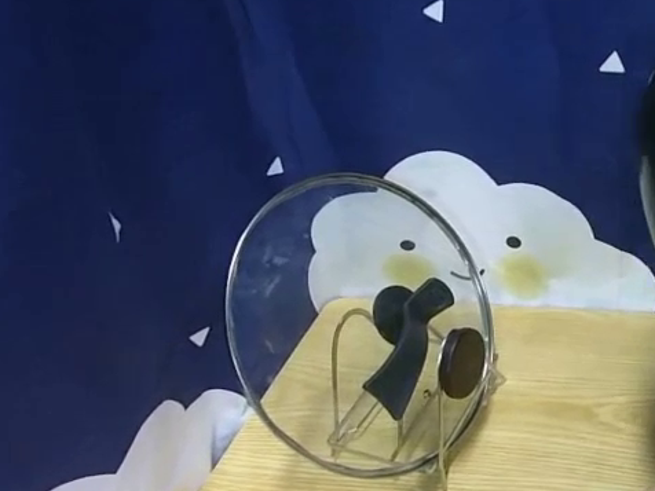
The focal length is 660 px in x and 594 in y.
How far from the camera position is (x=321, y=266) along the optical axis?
34.32 inches

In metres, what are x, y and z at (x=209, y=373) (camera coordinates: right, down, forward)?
(-0.112, 0.142, 0.713)

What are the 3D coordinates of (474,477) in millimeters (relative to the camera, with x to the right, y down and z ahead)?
(133, 244, 602)

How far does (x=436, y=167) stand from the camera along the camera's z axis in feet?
2.418

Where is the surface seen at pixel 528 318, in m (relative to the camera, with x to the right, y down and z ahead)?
(0.239, 0.099, 0.777)

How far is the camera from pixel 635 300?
733 mm

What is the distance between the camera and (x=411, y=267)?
0.837 m

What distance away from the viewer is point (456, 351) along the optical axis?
22.56 inches

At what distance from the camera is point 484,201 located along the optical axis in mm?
749

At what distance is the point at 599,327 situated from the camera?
2.415 feet

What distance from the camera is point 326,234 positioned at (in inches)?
33.01

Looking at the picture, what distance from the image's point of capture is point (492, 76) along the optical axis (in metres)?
0.646
